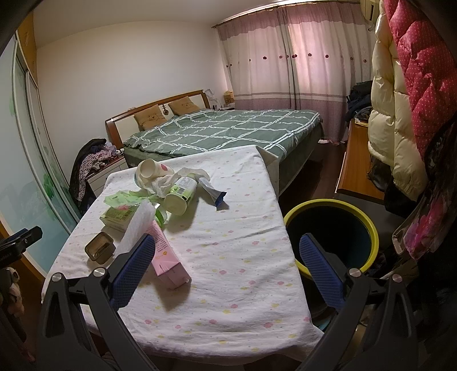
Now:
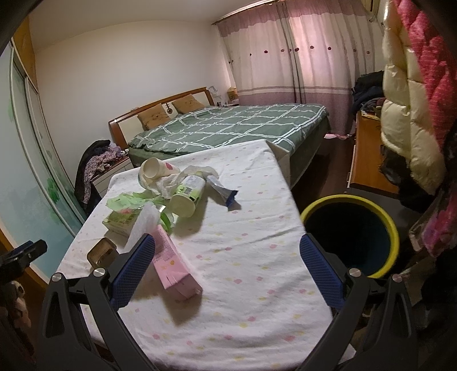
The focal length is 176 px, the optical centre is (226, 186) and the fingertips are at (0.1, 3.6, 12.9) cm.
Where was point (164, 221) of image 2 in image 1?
[158, 217]
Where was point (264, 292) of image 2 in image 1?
[246, 282]
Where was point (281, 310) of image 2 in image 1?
[261, 300]
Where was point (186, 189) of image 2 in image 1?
[179, 189]
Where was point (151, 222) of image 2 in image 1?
[147, 218]
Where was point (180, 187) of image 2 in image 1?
[173, 187]
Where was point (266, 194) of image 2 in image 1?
[252, 196]
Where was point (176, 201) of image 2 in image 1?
[170, 200]
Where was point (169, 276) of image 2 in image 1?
[162, 264]
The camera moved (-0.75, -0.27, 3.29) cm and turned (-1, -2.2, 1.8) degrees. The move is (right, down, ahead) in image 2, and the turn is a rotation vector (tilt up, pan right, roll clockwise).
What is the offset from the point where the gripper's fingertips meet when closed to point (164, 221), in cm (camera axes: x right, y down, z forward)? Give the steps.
In image 1: (158, 217)
Lens distortion: small
Corrected for the turn = (158, 217) rotated by (1, 2.2, -1.8) degrees = (167, 215)
Parallax in y = 215 − 221 = -6 px, too small to triangulate
Depth by eye ≈ 31.8 cm
Right of the camera ≈ -12.0 cm
Down from the camera ≈ 6.6 cm
From the fingertips = (right, down, depth) − fingertips = (-12.0, 6.6, 31.8) − (0.1, 3.6, 12.9) = (-12.1, 3.0, 18.9) cm
Would closing now pinch that exact spot? no
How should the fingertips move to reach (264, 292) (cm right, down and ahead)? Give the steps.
In image 1: (246, 282)
Lens distortion: too large to triangulate
Depth by eye ≈ 19.4 cm
Right of the camera ≈ 4.9 cm
Down from the camera ≈ 13.7 cm
From the fingertips = (right, down, depth) − fingertips = (4.9, 13.7, 19.4) − (0.1, 3.6, 12.9) = (4.8, 10.1, 6.5) cm
Would closing now pinch that exact spot? no
